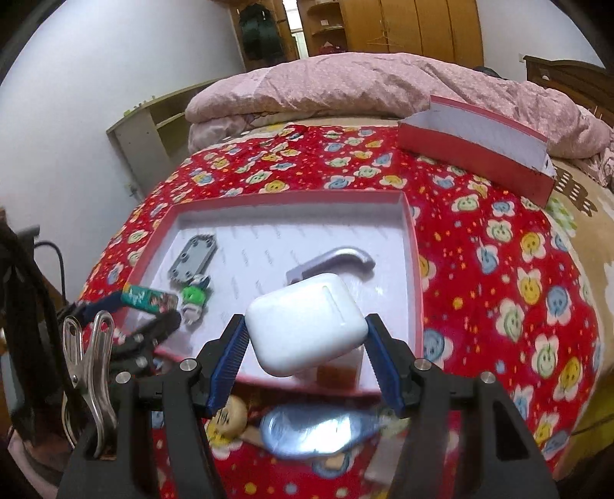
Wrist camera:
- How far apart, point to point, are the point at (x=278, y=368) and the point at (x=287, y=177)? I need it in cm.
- 28.7 centimeters
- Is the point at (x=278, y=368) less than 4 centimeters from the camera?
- No
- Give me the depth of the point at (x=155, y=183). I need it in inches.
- 49.9 inches
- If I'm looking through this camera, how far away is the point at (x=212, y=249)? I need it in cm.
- 24.6 centimeters
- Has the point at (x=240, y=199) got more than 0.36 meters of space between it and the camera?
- No
